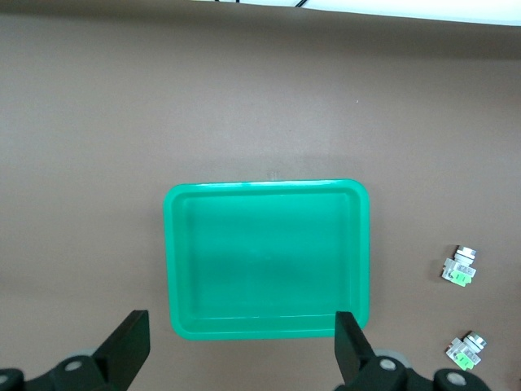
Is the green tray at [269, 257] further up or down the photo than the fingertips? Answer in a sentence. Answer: In the photo, the green tray at [269, 257] appears further up.
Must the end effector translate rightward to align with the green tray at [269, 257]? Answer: Yes.
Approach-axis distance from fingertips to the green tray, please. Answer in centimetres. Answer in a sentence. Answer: That'd be 37.8 cm.
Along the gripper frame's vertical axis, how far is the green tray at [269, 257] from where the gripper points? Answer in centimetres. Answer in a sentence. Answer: It's 7.1 cm down in the gripper's frame.
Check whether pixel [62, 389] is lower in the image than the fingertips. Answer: Yes.
